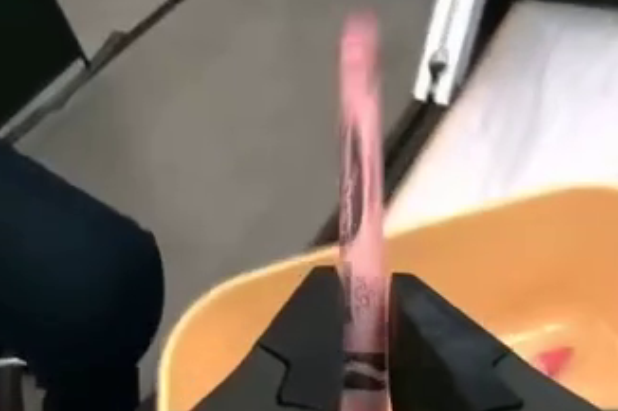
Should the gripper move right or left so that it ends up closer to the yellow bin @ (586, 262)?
Right.

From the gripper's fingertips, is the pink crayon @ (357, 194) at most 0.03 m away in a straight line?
Yep.

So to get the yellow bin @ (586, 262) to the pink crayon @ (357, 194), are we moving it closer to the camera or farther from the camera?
Closer.

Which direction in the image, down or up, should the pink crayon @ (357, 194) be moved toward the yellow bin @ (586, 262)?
Down.

